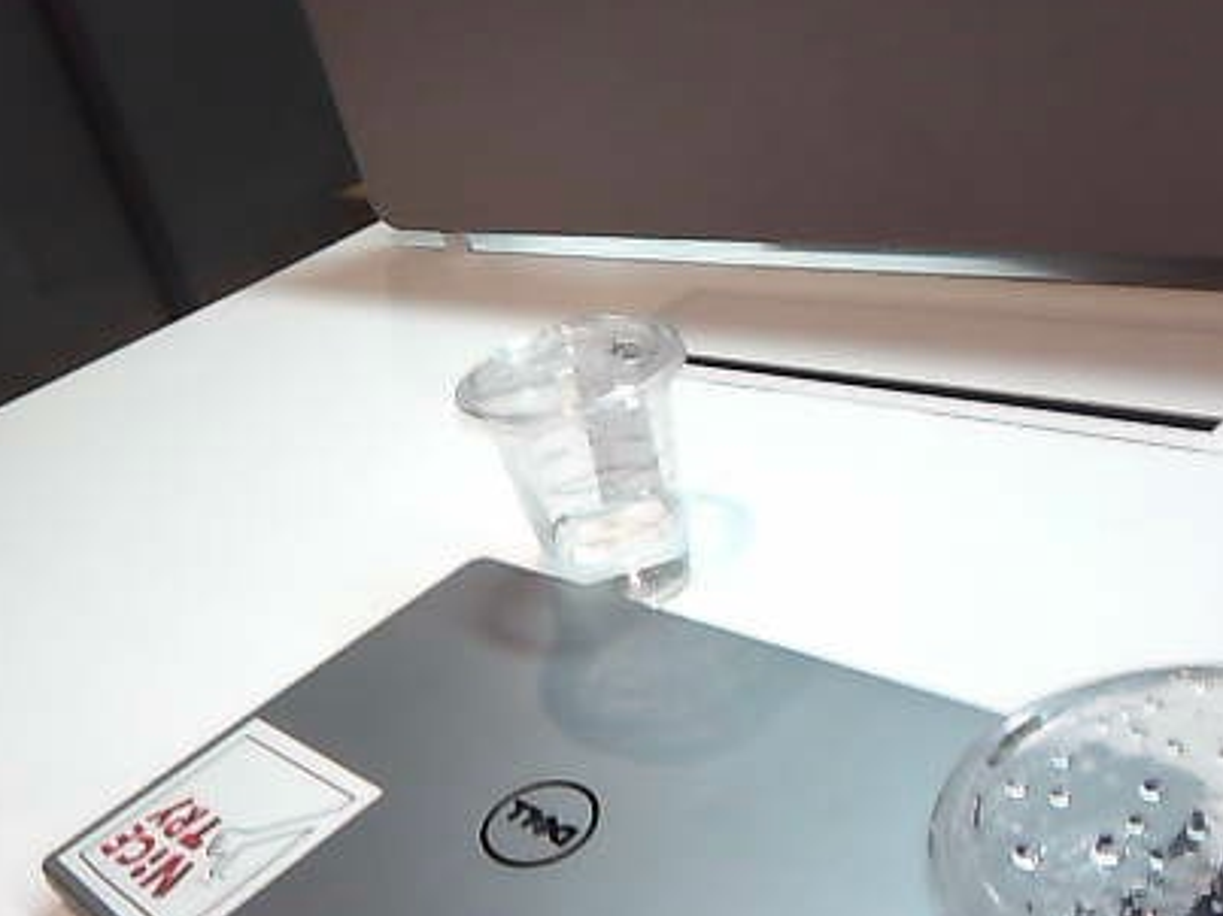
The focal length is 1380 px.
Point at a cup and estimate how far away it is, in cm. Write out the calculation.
Pixel: (575, 404)
Endpoints: (569, 323), (573, 578)
Size in pixels = √((573 - 569)² + (578 - 323)²) = 255 px
Physical size ≈ 10.7 cm
Distance from the camera = focal length · physical size / size in pixels = 1380 · 10.7 / 255 = 57.9 cm
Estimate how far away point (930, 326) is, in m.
0.753
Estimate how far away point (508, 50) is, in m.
0.981
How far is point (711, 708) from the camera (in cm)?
47.7
